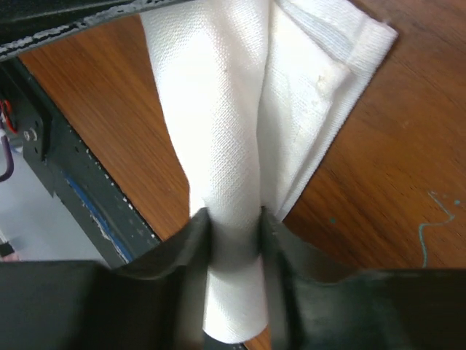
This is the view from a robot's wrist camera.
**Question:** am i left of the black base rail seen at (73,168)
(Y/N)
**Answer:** N

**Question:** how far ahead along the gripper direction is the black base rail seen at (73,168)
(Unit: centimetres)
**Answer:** 10.4 cm

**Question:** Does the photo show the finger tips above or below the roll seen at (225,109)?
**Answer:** below

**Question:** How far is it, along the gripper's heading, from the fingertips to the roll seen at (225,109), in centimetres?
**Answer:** 1.2 cm

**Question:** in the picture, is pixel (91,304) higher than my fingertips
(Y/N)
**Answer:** N

